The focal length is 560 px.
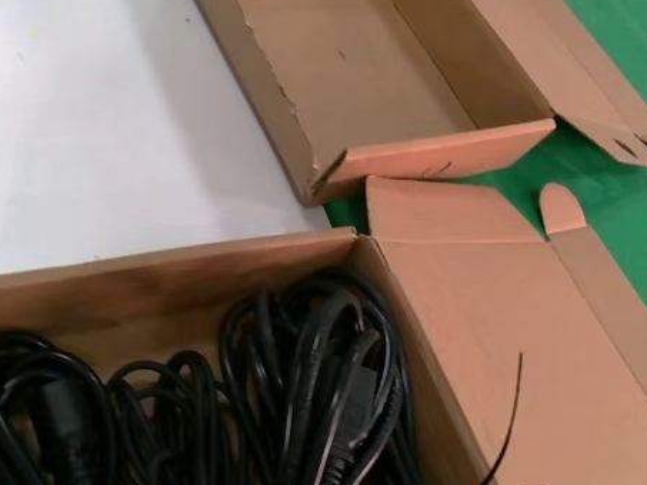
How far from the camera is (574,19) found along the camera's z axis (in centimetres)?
58.1

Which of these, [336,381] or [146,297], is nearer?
[336,381]

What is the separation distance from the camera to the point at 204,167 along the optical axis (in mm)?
342

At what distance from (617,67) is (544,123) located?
251 millimetres

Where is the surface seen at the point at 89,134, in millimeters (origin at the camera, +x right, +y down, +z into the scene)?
(-137, -63, 328)

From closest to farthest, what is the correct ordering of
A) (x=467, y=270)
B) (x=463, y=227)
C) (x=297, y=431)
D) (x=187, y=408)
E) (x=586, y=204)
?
1. (x=297, y=431)
2. (x=187, y=408)
3. (x=467, y=270)
4. (x=463, y=227)
5. (x=586, y=204)

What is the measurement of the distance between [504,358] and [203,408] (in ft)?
0.55

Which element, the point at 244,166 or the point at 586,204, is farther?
the point at 586,204

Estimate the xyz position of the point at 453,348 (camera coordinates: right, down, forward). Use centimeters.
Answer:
(6.3, 5.2, 27.0)

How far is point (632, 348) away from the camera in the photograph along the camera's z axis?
35.9 centimetres

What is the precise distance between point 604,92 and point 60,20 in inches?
18.00

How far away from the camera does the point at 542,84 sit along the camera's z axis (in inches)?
16.16

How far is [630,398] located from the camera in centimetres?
33.5

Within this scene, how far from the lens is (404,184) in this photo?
34.0 cm

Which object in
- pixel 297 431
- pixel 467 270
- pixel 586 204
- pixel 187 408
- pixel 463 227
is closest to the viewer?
pixel 297 431

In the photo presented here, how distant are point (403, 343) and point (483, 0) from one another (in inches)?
12.92

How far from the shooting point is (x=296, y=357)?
8.67 inches

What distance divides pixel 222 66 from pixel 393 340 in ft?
0.80

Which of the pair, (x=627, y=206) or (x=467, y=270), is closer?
(x=467, y=270)

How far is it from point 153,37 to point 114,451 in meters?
0.28

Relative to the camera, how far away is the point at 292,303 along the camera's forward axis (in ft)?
0.90

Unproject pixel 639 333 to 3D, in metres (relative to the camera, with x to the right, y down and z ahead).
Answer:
(0.210, 0.061, 0.371)

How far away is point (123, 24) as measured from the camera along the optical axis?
15.26 inches
